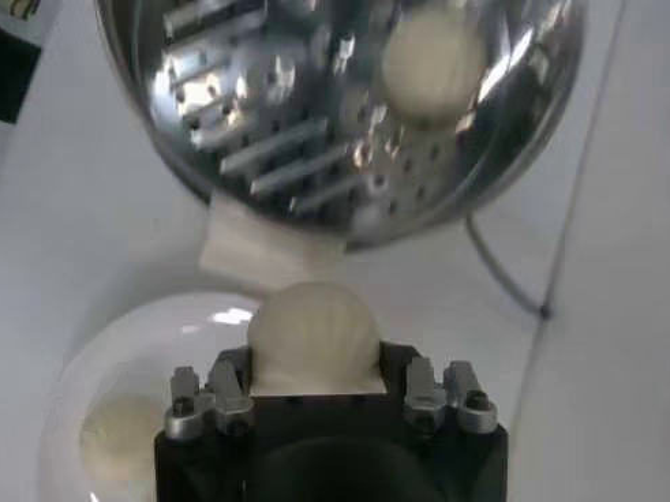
Check whether the distance from the camera to point (546, 419) exceeds 100 cm.
A. No
B. Yes
A
Guess how far point (274, 414) is from the lens.
A. 7.5 cm
B. 15.7 cm
B
please estimate depth for point (100, 55)
A. 44.2 cm
B. 177.3 cm
C. 354.9 cm
D. 88.5 cm
A
What depth would a depth sensor at the camera report for point (508, 68)?
A. 65.5 cm
B. 45.7 cm
C. 31.8 cm
D. 22.2 cm
C
What distance is point (124, 348) from the camera at?
A. 90.5 cm
B. 133.3 cm
C. 61.5 cm
D. 41.7 cm
D
Camera distance of point (650, 254)?
A. 19.9 cm
B. 9.7 cm
C. 40.9 cm
C
How far back from the lens is point (68, 199)?
A. 27.4 cm
B. 43.1 cm
B
